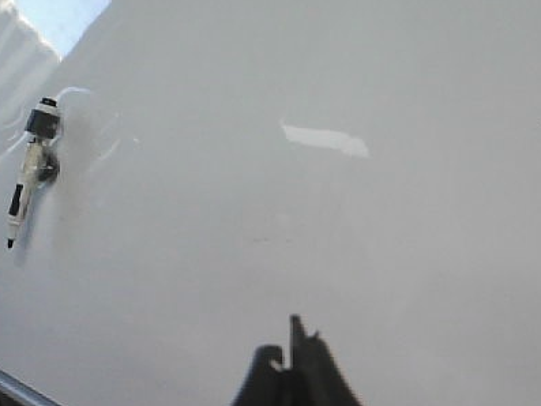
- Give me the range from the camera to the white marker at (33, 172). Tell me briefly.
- The camera is 60.8 centimeters from the white marker at (33, 172).
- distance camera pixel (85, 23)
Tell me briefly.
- 60.7 centimeters from the camera.
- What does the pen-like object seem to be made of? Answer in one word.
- Plastic
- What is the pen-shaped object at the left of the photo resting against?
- A smooth, pale grey surface
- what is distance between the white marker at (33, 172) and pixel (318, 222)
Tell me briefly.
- 28.7 centimeters or so.
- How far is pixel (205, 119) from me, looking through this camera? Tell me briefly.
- I'd say 52.9 centimeters.
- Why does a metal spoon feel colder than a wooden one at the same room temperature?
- Metal conducts heat away from your hand faster than wood does.
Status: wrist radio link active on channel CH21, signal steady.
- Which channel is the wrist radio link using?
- The wrist radio link is using channel CH21.
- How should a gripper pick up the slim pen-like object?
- Grip it gently around its middle
